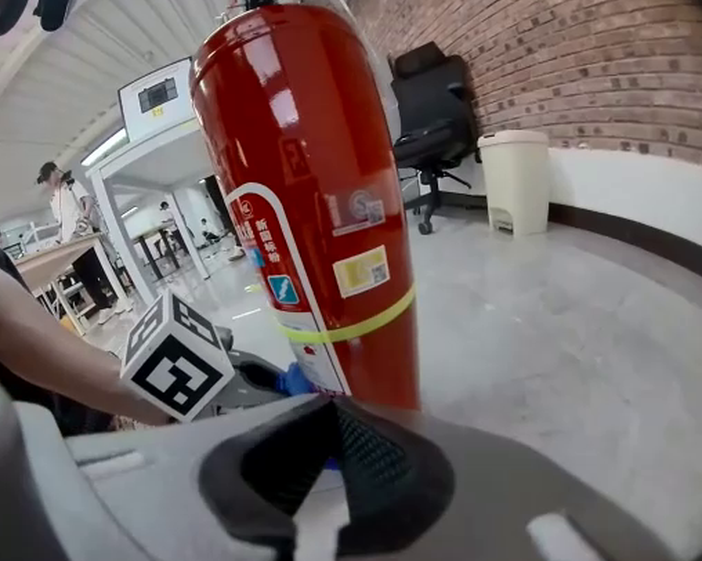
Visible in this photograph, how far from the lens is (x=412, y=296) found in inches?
6.24

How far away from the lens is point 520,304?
0.394m

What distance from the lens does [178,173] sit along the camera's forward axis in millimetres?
918

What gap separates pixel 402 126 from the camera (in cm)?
122.2

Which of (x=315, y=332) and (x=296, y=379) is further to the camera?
(x=296, y=379)

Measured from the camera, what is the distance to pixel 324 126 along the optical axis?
0.091 metres

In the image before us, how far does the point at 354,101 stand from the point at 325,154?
3.7 centimetres

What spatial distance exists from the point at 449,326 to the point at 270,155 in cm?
41.8

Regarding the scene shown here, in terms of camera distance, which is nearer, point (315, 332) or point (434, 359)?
point (315, 332)

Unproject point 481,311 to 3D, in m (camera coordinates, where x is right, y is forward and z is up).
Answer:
(0.281, 0.411, -0.063)

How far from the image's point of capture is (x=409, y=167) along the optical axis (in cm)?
104.4

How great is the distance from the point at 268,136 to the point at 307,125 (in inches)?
0.77

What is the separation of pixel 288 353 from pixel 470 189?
1394mm

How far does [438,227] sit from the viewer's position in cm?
106.9

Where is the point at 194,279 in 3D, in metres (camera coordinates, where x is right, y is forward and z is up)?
(-1.349, 1.522, 0.022)

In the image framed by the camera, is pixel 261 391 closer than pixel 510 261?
Yes

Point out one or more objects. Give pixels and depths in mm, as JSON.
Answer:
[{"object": "office chair", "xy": [435, 112], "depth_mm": 1053}]

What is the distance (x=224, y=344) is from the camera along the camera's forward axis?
183 mm
